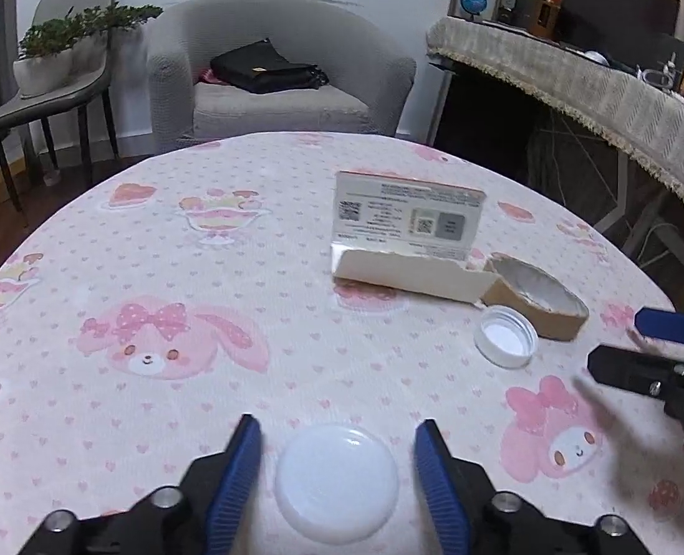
Query: I'd like to know how much farther point <597, 460> is than point <537, 523> from where the camera is. (Unit: m)
Result: About 0.066 meters.
Query: Pick the farther one: point <241, 70> or point <548, 222>.
Result: Point <241, 70>.
Query: Let me check the distance from point <597, 460> to point <241, 70>. (Unit: m)
Result: About 1.216 meters.
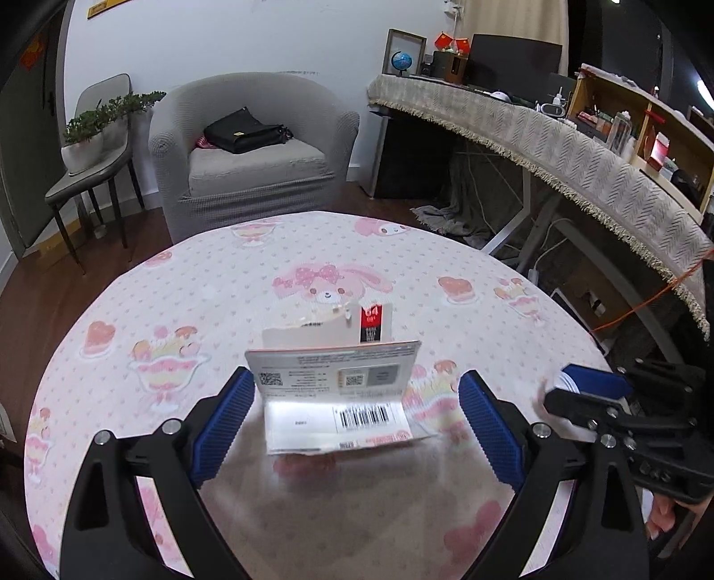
Query: I'd like to know how much farther point <147, 234> is than point <468, 518> from where the camera is. (Unit: m)
Result: About 0.912 meters.
Query: Pick the farther one: point <395, 333> or point <455, 301>.
Result: Point <455, 301>.
Query: Let me check the distance from point <455, 301> to point <454, 192>. (Unit: m)
Result: About 1.459 meters.
